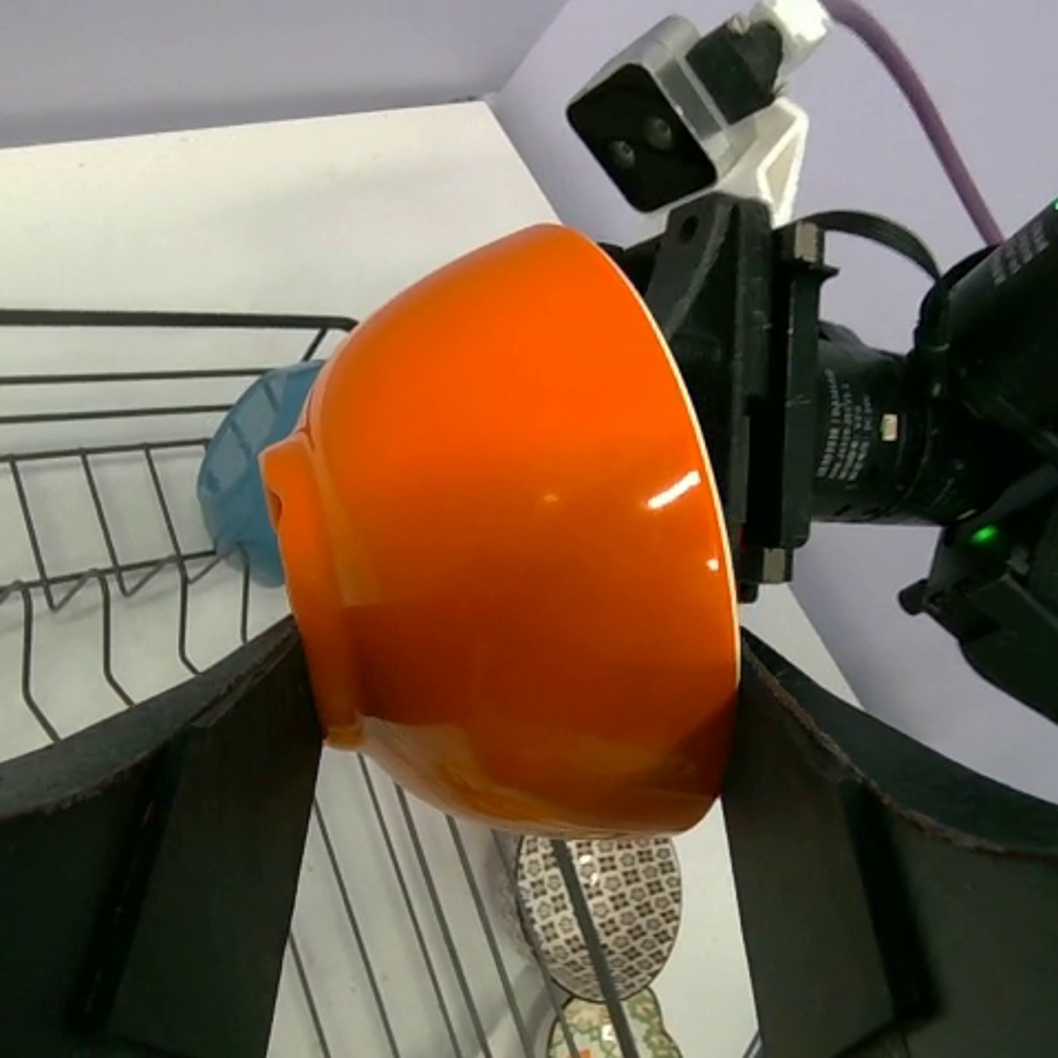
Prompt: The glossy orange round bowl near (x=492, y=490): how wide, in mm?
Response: 62mm

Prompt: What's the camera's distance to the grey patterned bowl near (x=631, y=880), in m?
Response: 0.500m

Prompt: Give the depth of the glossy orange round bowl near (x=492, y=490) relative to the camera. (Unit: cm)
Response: 11.5cm

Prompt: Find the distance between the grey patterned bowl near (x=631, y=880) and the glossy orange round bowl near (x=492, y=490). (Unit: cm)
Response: 44.0cm

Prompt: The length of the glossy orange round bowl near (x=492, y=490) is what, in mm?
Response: 90mm

